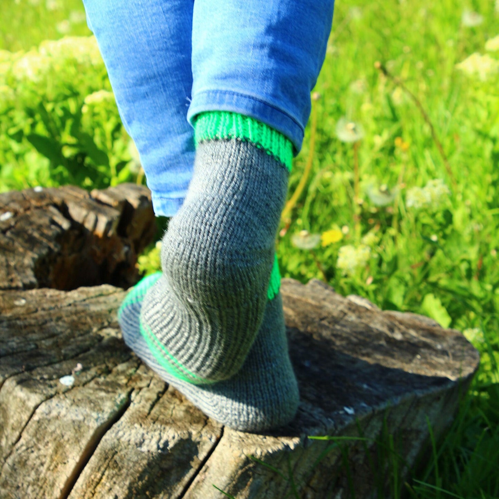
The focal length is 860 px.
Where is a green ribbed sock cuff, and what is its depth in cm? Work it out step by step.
Position in the image: (243, 133)
Edges: (196, 118), (292, 149)
Size in the image = √((292 − 196)² + (149 − 118)²) = 101 px
Physical size ≈ 9.0 cm
Distance from the camera = focal length × physical size / size in the image = 860 × 9.0 / 101 = 76.6 cm
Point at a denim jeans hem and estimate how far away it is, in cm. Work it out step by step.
Position in the image: (249, 111)
Edges: (194, 95), (303, 130)
Size in the image = √((303 − 194)² + (130 − 95)²) = 114 px
Physical size ≈ 10.1 cm
Distance from the camera = focal length × physical size / size in the image = 860 × 10.1 / 114 = 76.2 cm
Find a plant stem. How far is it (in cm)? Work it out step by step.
Position in the image: (423, 115)
Edges: (378, 61), (456, 186)
Size in the image = √((456 − 378)² + (186 − 61)²) = 147 px
Physical size ≈ 23.3 cm
Distance from the camera = focal length × physical size / size in the image = 860 × 23.3 / 147 = 136.3 cm
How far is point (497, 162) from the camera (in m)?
1.364
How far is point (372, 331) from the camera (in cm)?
108.4
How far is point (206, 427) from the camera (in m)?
0.881
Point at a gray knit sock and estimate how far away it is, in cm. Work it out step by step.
Position in the image: (216, 262)
Edges: (188, 382), (248, 142)
Size in the image = √((248 − 188)² + (382 − 142)²) = 247 px
Physical size ≈ 22.4 cm
Distance from the camera = focal length × physical size / size in the image = 860 × 22.4 / 247 = 78.0 cm
